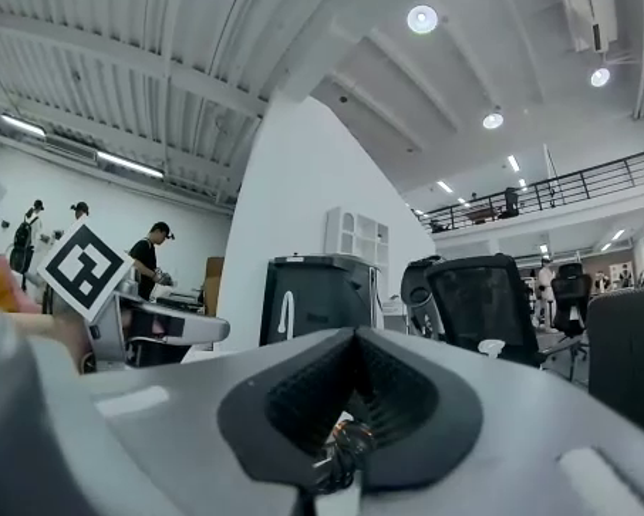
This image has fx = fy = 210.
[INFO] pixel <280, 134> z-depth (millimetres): 1470
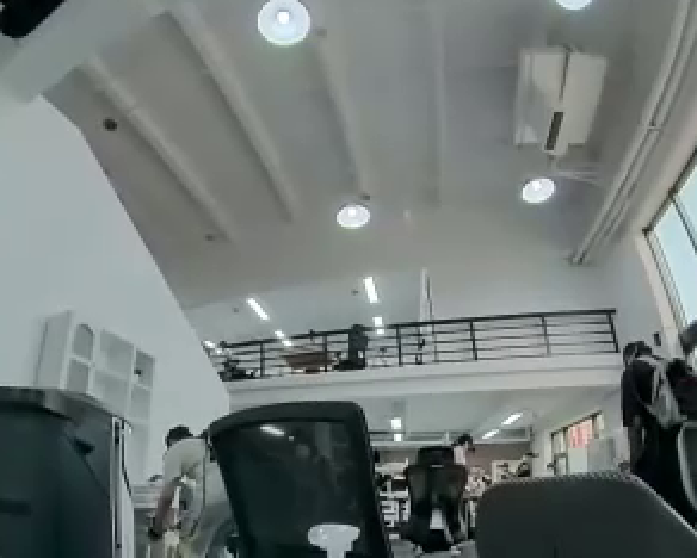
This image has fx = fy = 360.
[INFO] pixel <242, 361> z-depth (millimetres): 6830
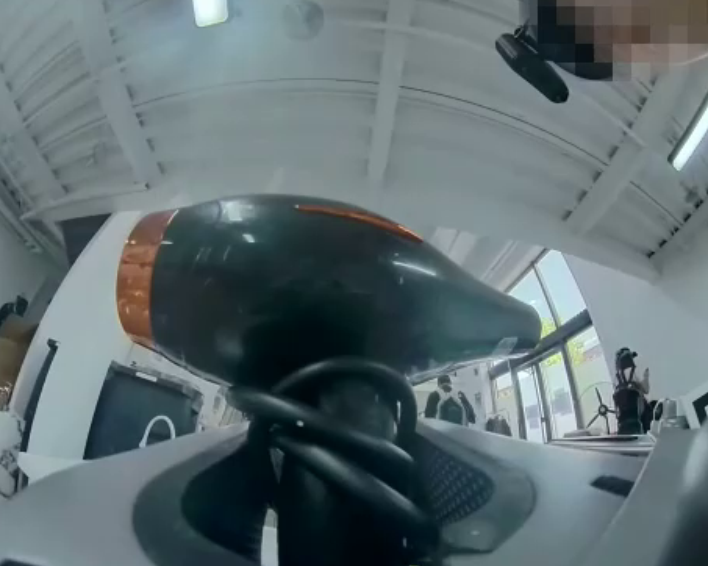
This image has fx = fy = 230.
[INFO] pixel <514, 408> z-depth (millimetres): 4566
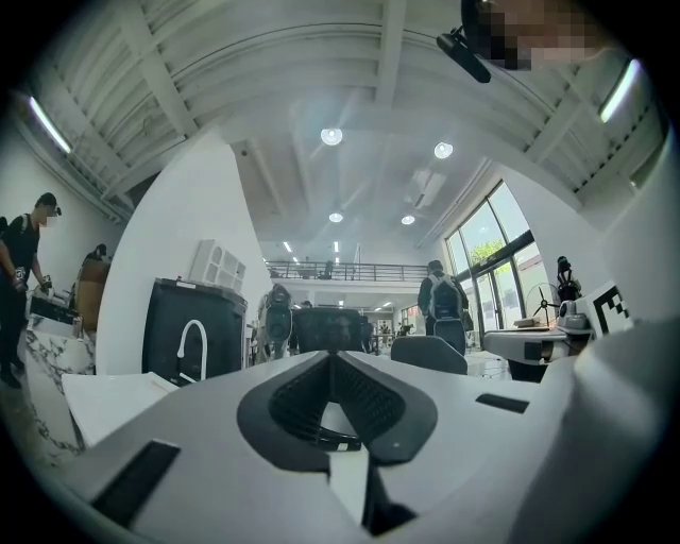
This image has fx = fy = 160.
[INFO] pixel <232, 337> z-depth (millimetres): 844
